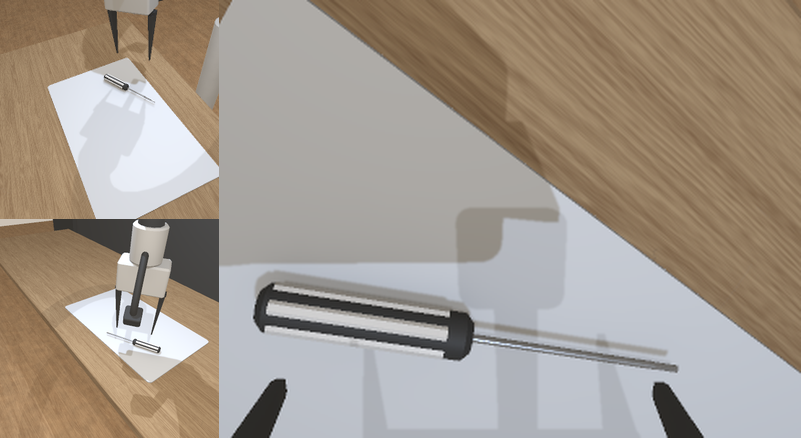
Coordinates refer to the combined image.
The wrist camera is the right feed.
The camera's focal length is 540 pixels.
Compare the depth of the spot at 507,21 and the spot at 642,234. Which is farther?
The spot at 642,234.
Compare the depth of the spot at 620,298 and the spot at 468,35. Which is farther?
The spot at 620,298.
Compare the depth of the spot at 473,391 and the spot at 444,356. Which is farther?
The spot at 473,391.
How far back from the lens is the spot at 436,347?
195 mm.
